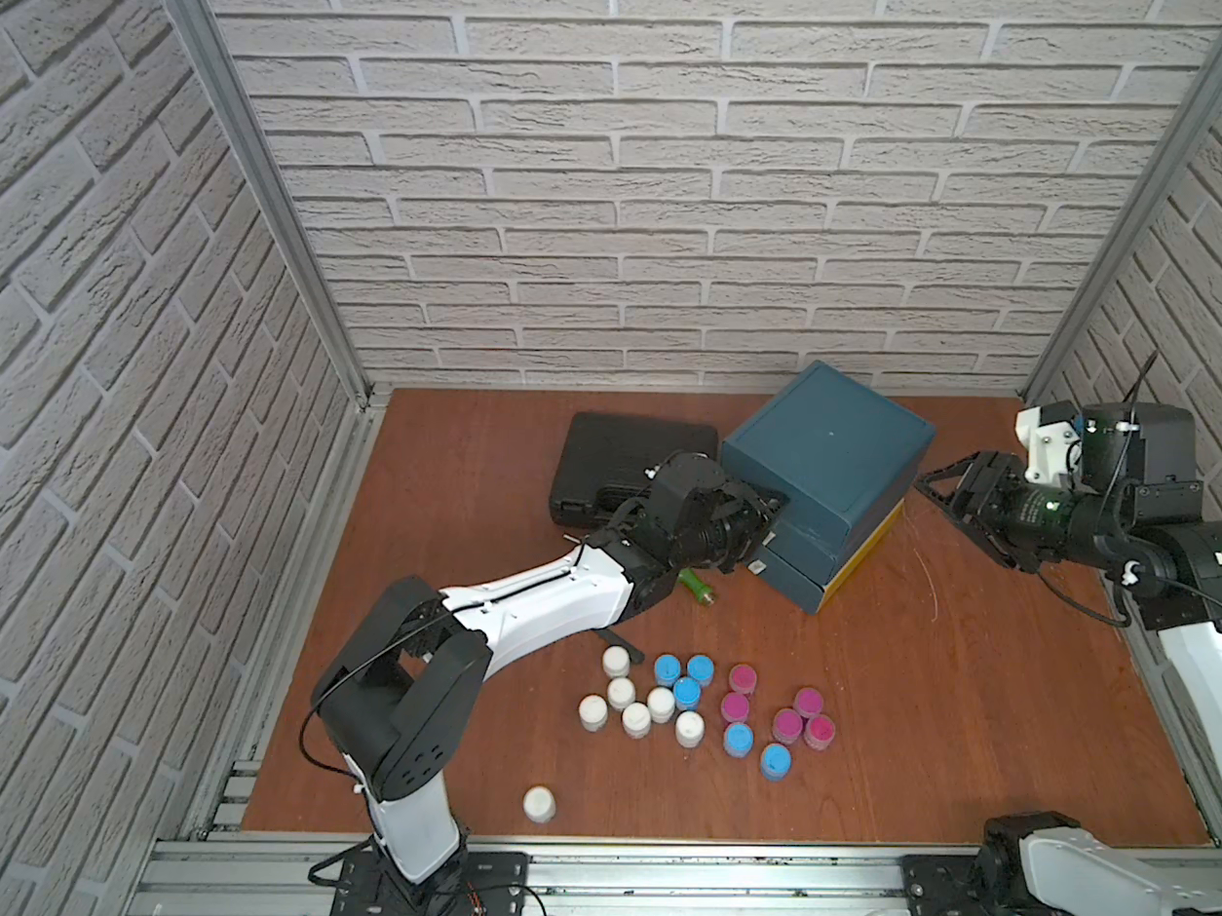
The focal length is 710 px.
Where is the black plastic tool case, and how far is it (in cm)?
(588, 449), 108.8 cm
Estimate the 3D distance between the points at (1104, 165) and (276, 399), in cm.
119.0
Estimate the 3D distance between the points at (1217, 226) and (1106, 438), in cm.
57.2
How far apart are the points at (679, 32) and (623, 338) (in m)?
0.478
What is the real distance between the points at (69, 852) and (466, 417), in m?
0.728
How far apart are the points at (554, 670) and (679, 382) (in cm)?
56.3
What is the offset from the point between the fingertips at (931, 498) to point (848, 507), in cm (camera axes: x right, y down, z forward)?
-5.2, 1.6, 11.1
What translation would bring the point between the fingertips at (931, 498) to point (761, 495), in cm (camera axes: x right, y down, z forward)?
-14.7, 0.4, 13.2
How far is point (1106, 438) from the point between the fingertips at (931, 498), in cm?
20.1
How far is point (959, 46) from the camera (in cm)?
83.7
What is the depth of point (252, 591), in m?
0.961
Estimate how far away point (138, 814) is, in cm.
75.4
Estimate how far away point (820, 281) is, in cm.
110.3
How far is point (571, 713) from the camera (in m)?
0.858
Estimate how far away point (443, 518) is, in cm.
107.7
